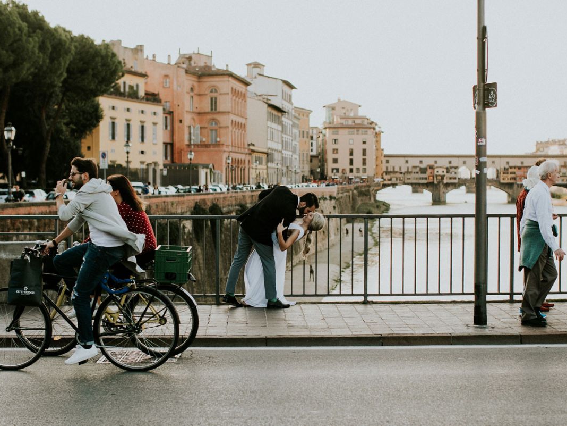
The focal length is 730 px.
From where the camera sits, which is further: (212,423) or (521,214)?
(521,214)

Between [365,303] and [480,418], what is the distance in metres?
4.55

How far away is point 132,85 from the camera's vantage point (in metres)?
73.0

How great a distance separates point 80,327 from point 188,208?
3198 cm

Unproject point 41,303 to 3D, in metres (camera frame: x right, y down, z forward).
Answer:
(-2.09, 0.78, 6.31)

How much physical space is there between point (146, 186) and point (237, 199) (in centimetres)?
867

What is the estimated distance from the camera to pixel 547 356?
23.0 ft

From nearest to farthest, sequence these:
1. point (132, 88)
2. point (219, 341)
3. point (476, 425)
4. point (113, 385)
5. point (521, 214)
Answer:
point (476, 425) < point (113, 385) < point (219, 341) < point (521, 214) < point (132, 88)

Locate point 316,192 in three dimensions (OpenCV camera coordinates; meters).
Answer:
(3.32, -2.11, 74.68)

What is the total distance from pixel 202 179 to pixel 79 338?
71.7 meters

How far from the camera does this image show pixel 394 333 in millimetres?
7620

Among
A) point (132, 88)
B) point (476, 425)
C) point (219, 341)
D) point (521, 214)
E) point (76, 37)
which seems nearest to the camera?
point (476, 425)

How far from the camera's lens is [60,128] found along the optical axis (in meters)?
52.5

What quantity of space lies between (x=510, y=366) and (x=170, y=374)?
3.02 m

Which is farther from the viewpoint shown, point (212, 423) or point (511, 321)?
point (511, 321)

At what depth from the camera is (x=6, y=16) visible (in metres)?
36.5

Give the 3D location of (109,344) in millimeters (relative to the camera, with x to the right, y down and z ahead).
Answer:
(-1600, 1212, 6715)

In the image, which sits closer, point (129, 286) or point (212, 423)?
point (212, 423)

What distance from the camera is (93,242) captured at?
20.8 feet

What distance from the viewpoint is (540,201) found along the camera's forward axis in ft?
26.5

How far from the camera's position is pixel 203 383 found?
597cm

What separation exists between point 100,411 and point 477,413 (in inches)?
105

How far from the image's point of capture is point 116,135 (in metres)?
67.2
